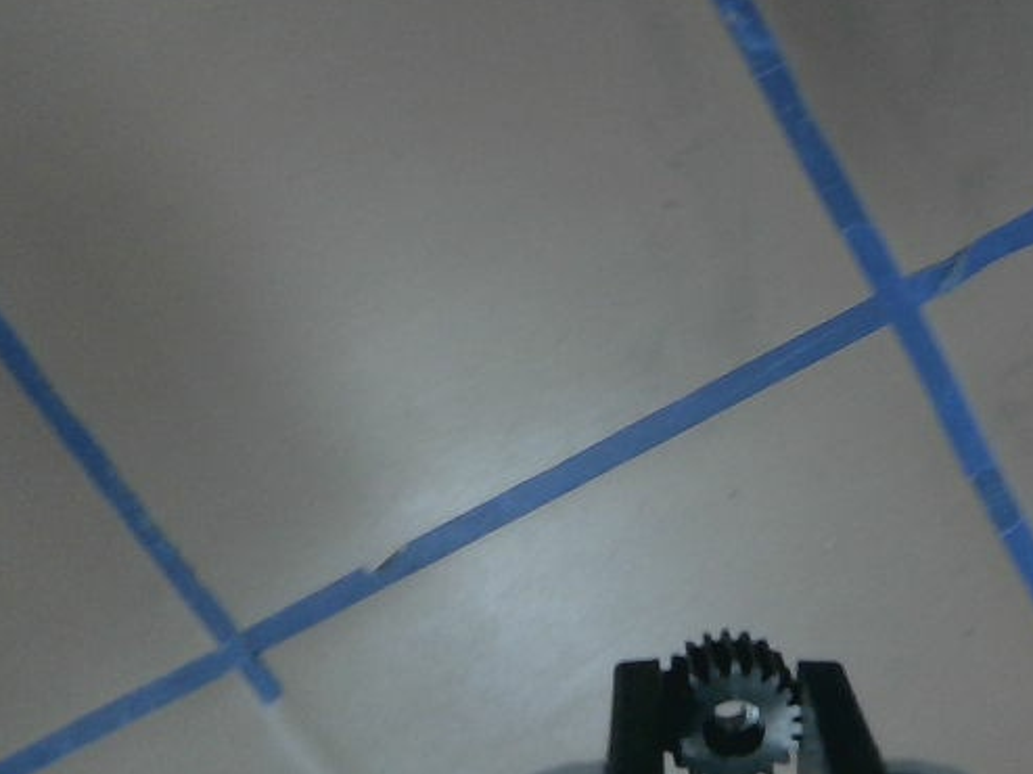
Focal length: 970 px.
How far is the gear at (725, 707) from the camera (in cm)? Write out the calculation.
Actual size ~ 1.7 cm
Edges: (683, 709), (798, 706)
Size in pixels = sqrt((798 - 683)**2 + (709 - 706)**2) = 115 px
Distance from the camera = focal length * actual size / size in pixels = 970 * 1.7 / 115 = 14.3 cm
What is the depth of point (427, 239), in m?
0.289
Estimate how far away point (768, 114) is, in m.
0.278
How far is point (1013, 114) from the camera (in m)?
0.277
